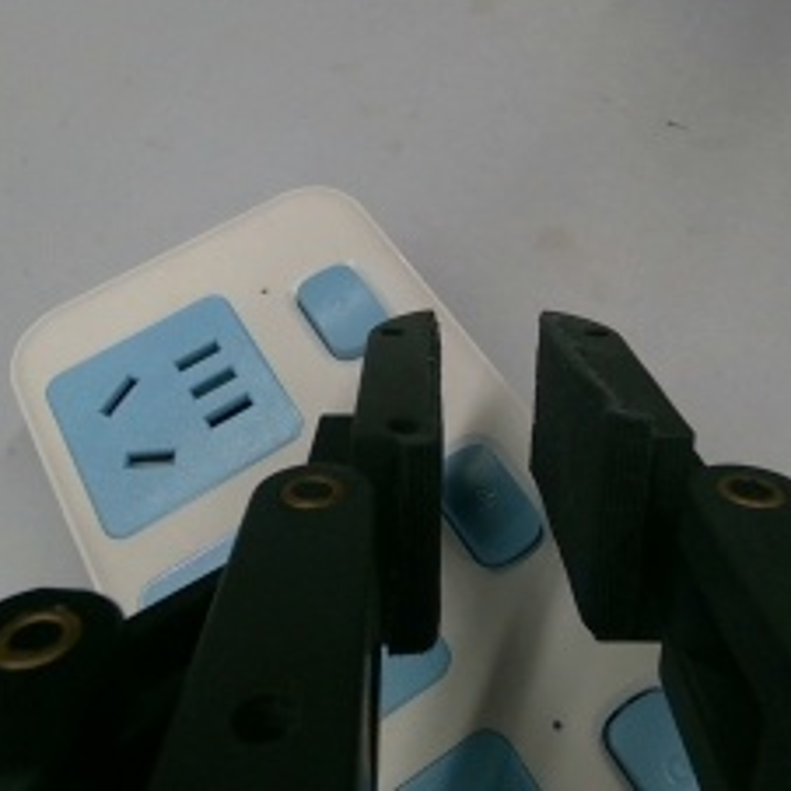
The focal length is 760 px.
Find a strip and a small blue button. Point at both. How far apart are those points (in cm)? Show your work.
Strip: at (166, 407), depth ≈ 12.5 cm
Small blue button: at (337, 302), depth ≈ 13.0 cm
Difference across the image ≈ 3.3 cm
Depth difference = 13.0 − 12.5 = 0.5 cm
Total distance = √(difference across the image² + depth difference²) = √(3.3² + 0.5²) = 3.3 cm
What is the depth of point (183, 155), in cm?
19.0
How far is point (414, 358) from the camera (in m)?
0.09
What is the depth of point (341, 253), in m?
0.14
